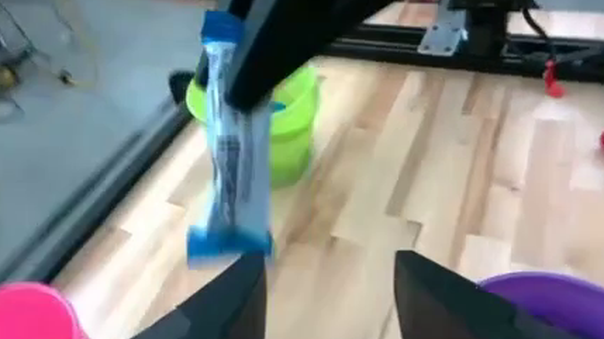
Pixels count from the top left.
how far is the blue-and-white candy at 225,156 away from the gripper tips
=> 59 millimetres
